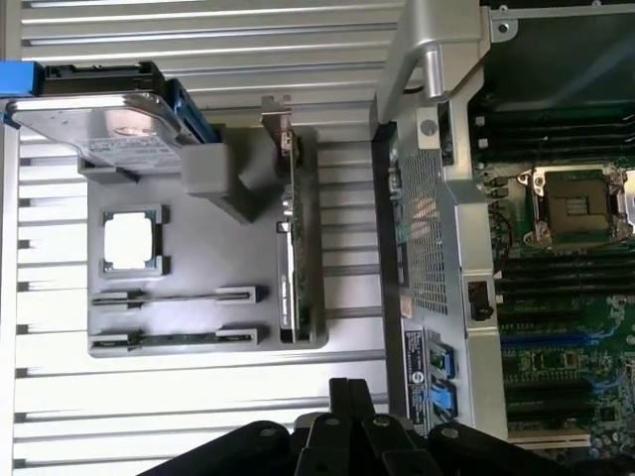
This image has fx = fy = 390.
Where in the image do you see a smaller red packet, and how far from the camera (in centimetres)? This image doesn't seem to have a smaller red packet in it.
Locate a hard drive with one point. x=110, y=119
